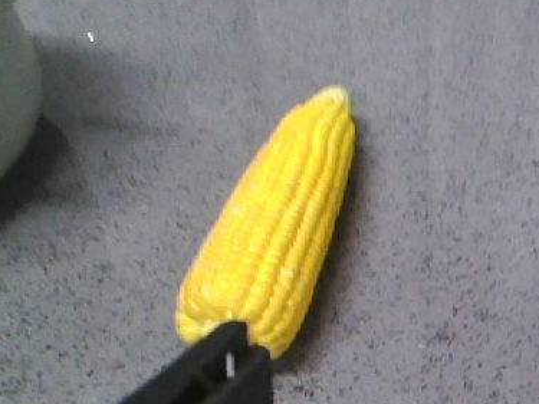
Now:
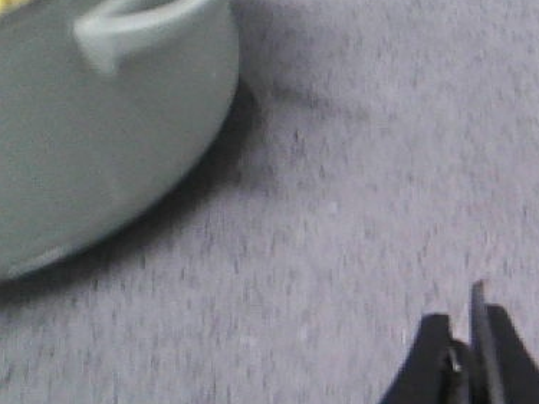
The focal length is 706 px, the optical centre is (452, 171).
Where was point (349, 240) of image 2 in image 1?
[162, 232]
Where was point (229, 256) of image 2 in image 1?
[38, 261]
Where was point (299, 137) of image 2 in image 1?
[108, 155]
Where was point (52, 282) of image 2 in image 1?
out of view
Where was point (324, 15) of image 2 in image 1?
[132, 57]
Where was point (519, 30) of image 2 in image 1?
[320, 54]
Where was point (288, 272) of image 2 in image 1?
[99, 265]
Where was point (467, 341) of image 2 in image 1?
on the gripper
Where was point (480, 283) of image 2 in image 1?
hidden
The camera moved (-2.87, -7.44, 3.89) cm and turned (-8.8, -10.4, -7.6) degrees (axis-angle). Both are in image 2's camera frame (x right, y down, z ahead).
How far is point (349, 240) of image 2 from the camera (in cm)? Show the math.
In image 1: (162, 232)
Lens distortion: small
With the camera's turn undone = (162, 232) rotated by (8.8, 10.4, 7.6) degrees = (304, 94)
Disparity in y = 94 - 240 = -146 px
Pixels from centre = 94 - 171 = -77 px
Depth = (focal length * move down - pixels from centre * move ahead) / disparity = (706 * (-7.44) - (-77) * 3.89) / (-146) = (-5252.64 - (-299.53)) / (-146) = -4953.11 / (-146) = 33.9 cm
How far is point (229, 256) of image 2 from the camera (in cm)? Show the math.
In image 1: (38, 261)
Lens distortion: small
With the camera's turn undone = (38, 261) rotated by (8.8, 10.4, 7.6) degrees = (195, 106)
Disparity in y = 106 - 256 = -150 px
Pixels from centre = 106 - 171 = -65 px
Depth = (focal length * move down - pixels from centre * move ahead) / disparity = (706 * (-7.44) - (-65) * 3.89) / (-150) = (-5252.64 - (-252.85)) / (-150) = -4999.79 / (-150) = 33.3 cm
